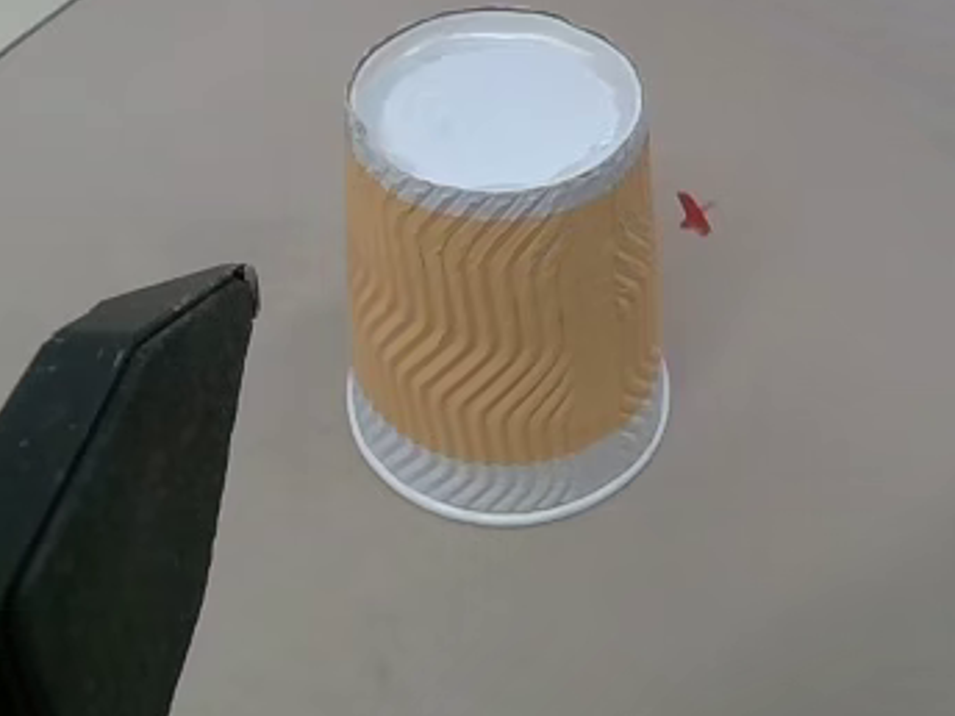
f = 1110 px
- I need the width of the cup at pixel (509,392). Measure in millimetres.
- 56 mm.
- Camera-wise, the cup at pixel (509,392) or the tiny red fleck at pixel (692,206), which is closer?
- The cup.
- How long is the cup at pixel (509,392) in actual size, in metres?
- 0.101 m.
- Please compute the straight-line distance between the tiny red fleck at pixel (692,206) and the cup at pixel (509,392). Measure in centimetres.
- 9.8 cm.
